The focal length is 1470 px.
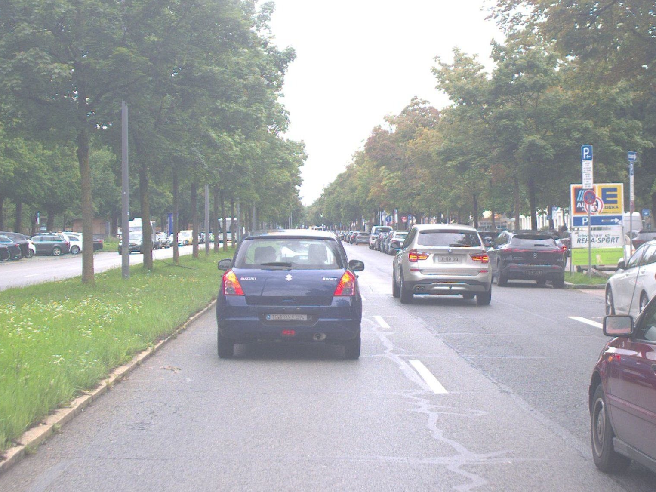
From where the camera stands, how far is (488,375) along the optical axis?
15425 millimetres

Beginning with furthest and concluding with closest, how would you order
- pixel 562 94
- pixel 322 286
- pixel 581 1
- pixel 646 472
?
pixel 562 94 → pixel 581 1 → pixel 322 286 → pixel 646 472

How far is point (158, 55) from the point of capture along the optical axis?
30.7 m

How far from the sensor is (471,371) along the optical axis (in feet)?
52.1

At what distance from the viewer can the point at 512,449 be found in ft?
33.4

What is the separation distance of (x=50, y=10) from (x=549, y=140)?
24.7 meters

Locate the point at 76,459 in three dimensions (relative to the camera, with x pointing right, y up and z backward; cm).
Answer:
(-164, -138, -960)

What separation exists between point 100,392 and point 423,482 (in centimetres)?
460

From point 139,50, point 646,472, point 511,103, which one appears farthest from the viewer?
point 511,103

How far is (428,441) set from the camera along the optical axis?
10.6 metres

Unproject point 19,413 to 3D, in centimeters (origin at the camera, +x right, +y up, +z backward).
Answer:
(-200, -108, -955)

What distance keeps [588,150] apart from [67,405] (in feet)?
126

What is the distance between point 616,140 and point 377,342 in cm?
3033

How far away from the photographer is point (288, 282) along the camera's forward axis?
16093mm

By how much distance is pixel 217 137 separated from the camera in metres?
42.7

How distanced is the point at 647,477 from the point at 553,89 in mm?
41458

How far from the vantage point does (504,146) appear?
189ft

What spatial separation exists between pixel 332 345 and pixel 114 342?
2385mm

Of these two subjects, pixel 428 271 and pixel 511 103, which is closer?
pixel 428 271

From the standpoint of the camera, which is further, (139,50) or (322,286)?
(139,50)

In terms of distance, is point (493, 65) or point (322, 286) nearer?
point (322, 286)

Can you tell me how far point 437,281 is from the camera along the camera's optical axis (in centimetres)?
2901

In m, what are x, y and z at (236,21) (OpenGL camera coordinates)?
(-1.80, 4.40, -29.11)
